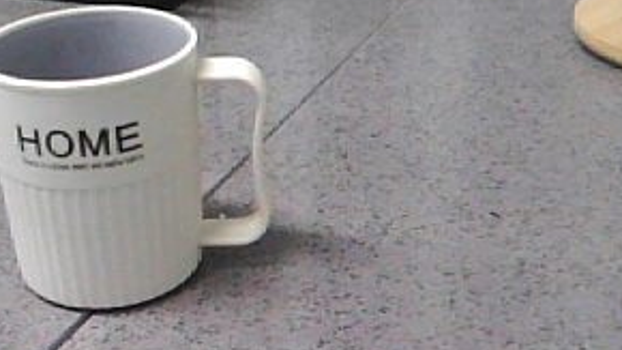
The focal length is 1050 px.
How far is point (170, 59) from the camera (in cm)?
36.8
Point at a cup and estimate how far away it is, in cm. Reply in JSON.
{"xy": [91, 89], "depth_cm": 35.6}
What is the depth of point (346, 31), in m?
0.646
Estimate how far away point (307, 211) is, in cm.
46.1
